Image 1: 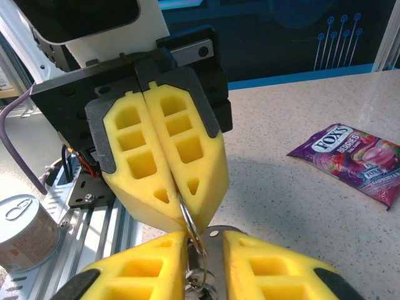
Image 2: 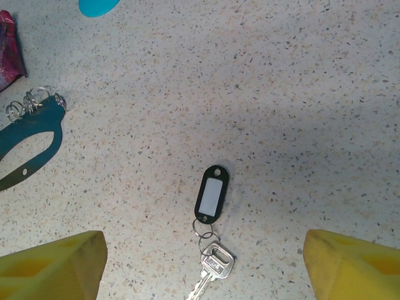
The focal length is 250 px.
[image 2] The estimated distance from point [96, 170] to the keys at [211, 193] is thirteen centimetres.
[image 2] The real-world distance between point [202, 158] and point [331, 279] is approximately fifteen centimetres.
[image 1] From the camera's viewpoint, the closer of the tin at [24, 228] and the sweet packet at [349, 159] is the tin.
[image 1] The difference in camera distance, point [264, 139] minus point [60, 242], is fifteen centimetres.
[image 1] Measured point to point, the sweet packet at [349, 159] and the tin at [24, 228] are forty-five centimetres apart.
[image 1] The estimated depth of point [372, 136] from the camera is forty-one centimetres.
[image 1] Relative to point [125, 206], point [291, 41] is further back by fifty-seven centimetres.
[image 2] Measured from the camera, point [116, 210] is twenty-three centimetres away.
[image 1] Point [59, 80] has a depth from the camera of twelve centimetres.
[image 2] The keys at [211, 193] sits twenty centimetres from the camera.
